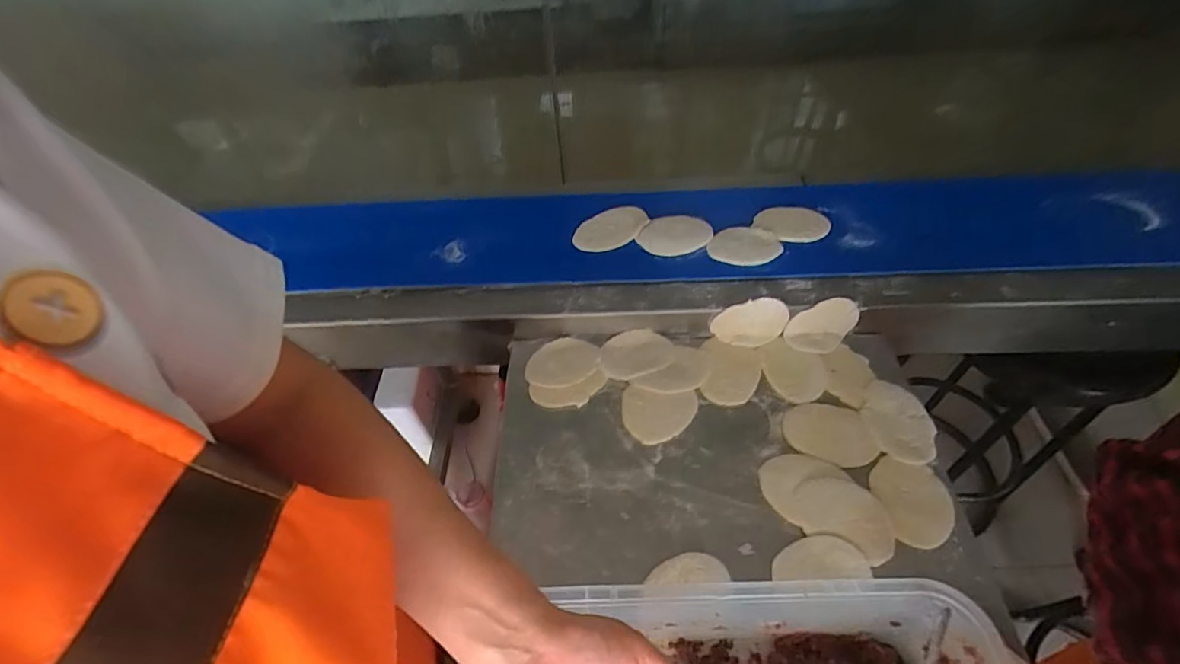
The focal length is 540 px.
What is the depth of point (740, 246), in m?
0.73
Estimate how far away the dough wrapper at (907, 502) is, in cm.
56.2
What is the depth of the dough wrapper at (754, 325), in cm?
68.8
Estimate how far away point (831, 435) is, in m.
0.62
